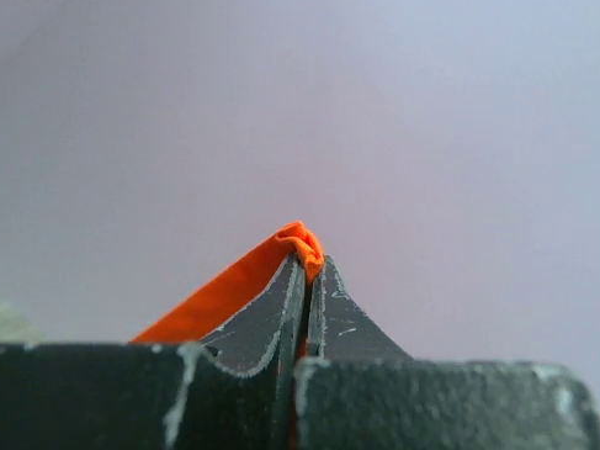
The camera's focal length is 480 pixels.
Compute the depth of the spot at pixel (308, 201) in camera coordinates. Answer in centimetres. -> about 68.6 centimetres
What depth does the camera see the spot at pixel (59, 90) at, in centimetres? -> about 64.3 centimetres
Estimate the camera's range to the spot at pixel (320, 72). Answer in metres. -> about 0.616 metres
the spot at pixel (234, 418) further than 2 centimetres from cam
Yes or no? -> yes
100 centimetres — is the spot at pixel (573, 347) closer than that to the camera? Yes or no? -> yes
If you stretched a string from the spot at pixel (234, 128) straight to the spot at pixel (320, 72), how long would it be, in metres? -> about 0.138 metres
